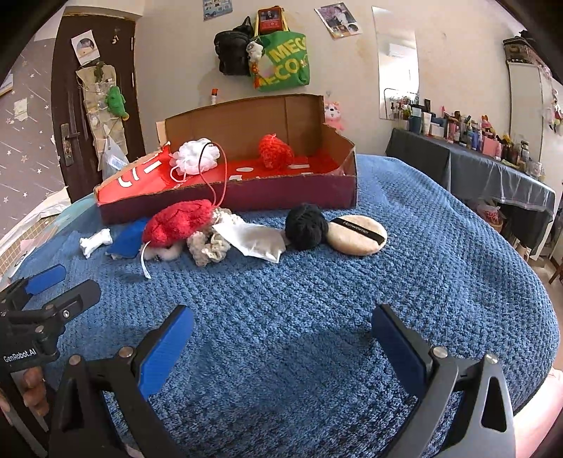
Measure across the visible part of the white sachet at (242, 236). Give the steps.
Real size ≈ 5.8 cm
Endpoints: (214, 229), (285, 248)
Size in the image = √((285 - 214)² + (248 - 229)²) = 73 px
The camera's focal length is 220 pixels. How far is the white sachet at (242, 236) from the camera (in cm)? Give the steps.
Distance = focal length × real size / size in the image = 220 × 5.8 / 73 = 17.5 cm
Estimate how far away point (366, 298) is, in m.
0.128
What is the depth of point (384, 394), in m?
0.076
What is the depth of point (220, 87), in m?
1.073
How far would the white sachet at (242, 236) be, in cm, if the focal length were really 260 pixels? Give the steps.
Distance = focal length × real size / size in the image = 260 × 5.8 / 73 = 20.7 cm
